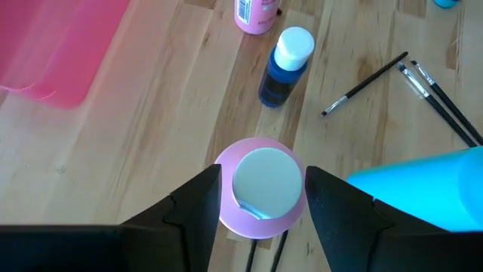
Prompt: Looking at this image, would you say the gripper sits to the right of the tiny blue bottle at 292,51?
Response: No.

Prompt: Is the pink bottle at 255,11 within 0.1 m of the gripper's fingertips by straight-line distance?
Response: No.

